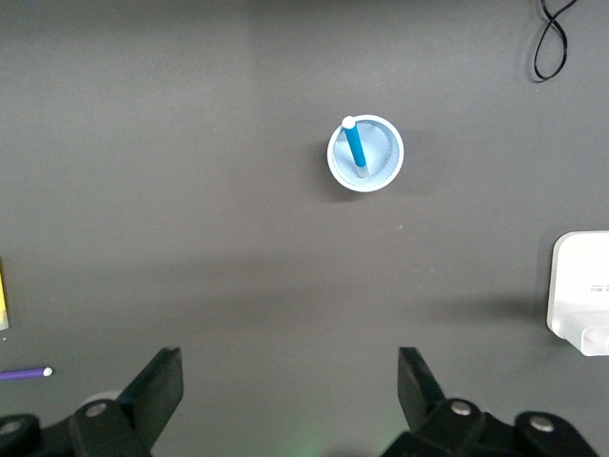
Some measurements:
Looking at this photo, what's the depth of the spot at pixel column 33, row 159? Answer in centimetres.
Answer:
Roughly 57 centimetres from the viewpoint.
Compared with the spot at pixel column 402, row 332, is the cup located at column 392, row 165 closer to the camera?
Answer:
Yes
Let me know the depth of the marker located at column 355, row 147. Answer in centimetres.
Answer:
I'd estimate 46 centimetres.
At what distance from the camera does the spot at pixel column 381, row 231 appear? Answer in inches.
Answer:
22 inches.
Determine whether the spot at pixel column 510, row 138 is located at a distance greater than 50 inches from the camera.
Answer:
No
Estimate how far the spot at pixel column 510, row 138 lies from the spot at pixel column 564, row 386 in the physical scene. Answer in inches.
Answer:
~16 inches
